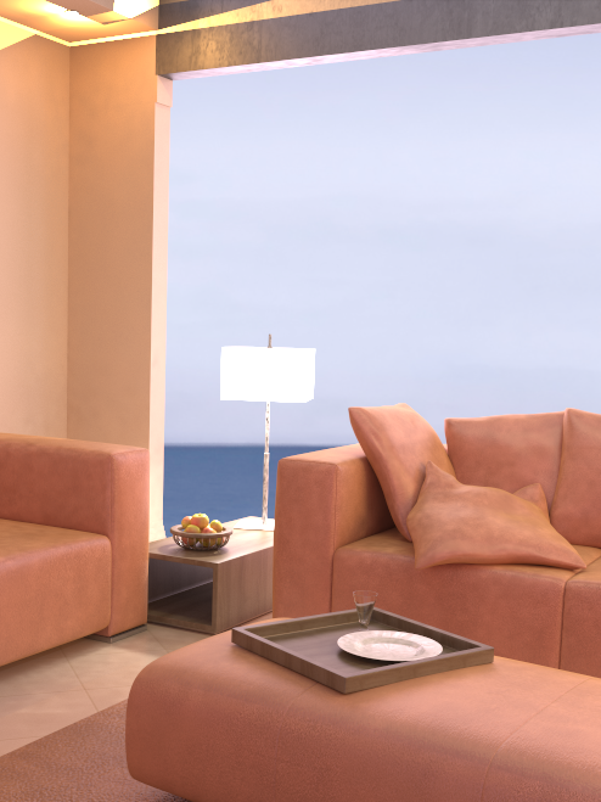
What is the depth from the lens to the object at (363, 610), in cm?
266.0
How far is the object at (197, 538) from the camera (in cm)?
404.4
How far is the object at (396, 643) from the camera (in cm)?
247.5
